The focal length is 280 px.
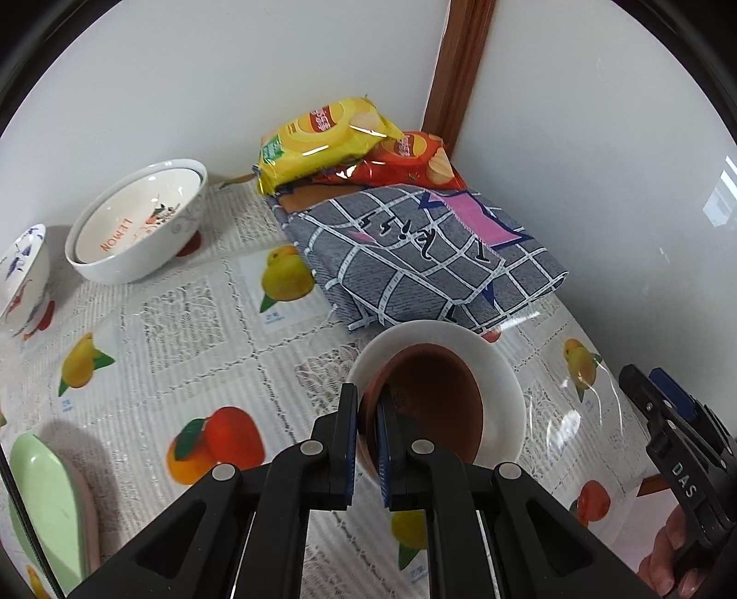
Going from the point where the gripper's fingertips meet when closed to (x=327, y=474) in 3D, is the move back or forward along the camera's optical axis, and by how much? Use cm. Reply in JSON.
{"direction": "back", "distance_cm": 6.0}

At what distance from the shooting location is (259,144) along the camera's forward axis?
351 mm

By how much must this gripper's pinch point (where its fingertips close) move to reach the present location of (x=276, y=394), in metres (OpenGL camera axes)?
(-0.066, -0.021, -0.074)

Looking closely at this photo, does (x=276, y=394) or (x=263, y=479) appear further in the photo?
(x=276, y=394)

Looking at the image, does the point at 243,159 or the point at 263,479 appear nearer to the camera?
the point at 263,479

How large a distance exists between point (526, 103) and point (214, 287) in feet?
1.720

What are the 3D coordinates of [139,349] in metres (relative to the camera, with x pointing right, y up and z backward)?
(-0.206, -0.026, -0.200)

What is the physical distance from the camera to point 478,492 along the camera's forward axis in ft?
0.205

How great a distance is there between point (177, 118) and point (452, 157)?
0.507 meters

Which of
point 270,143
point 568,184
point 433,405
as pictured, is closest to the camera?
point 433,405

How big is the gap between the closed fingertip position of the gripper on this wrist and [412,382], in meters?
0.024

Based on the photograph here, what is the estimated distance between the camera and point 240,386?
0.666 feet

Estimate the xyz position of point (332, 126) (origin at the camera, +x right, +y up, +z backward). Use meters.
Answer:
(-0.037, 0.233, -0.279)

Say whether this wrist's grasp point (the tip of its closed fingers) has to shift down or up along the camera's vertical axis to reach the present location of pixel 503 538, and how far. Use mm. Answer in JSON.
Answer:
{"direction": "down", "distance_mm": 18}

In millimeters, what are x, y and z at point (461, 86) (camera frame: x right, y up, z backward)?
(180, 433, -366)

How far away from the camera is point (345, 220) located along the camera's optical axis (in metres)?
0.261

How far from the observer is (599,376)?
25.2cm

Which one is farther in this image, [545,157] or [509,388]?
[545,157]

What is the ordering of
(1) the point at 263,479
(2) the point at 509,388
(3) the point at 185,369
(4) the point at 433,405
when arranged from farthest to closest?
1. (3) the point at 185,369
2. (2) the point at 509,388
3. (4) the point at 433,405
4. (1) the point at 263,479

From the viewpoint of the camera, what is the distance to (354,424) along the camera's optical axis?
0.091 meters

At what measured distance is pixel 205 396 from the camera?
7.59 inches

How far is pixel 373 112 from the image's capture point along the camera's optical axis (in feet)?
0.897

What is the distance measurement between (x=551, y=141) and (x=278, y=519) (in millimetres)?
520

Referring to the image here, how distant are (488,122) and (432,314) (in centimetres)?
44.6

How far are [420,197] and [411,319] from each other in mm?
165

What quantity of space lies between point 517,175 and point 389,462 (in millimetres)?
509

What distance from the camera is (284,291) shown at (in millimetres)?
259
